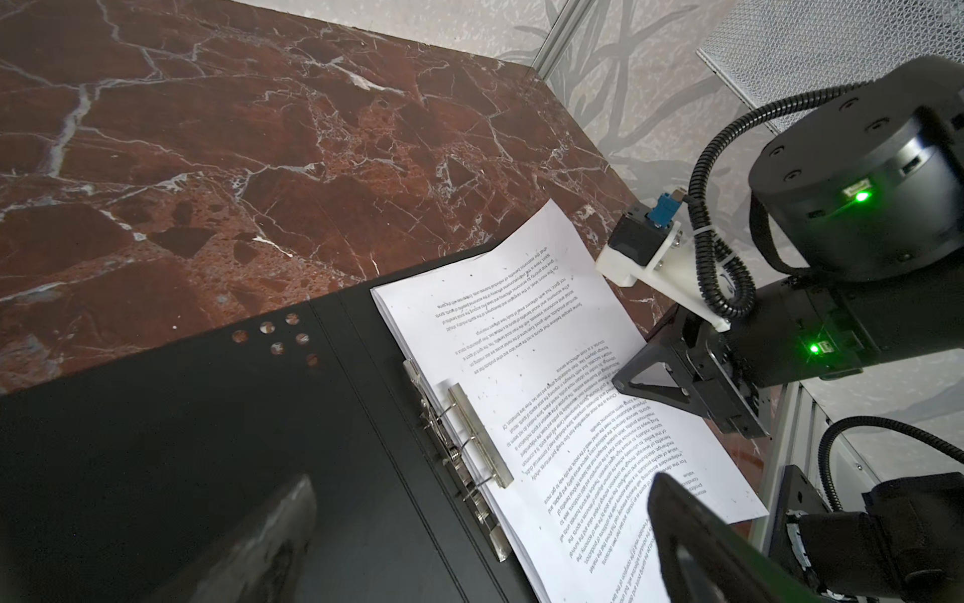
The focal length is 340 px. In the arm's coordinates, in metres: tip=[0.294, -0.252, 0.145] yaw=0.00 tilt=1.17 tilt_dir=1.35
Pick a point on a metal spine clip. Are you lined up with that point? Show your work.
Metal spine clip: pixel (477, 438)
Going straight down, the gripper lands at: (368, 534)
Gap right in the image ≈ 0.056 m
Gap up in the image ≈ 0.050 m
Image right, in the arm's axes = (cos(yaw), sin(yaw)) = (cos(0.00), sin(0.00)) = (1.000, 0.000)
Image up, in the arm's axes = (-sin(yaw), cos(yaw)) = (0.000, 1.000)
Move = gap right × image right + gap up × image up = 0.056 × (1.000, 0.000) + 0.050 × (0.000, 1.000) = (0.056, 0.050) m
Target = tip + move = (0.294, -0.252) + (0.056, 0.050) = (0.350, -0.202) m
Distance to move = √(0.056² + 0.050²) = 0.075 m
Lined up (within 0.02 m)? 0.075 ≥ 0.02, so no
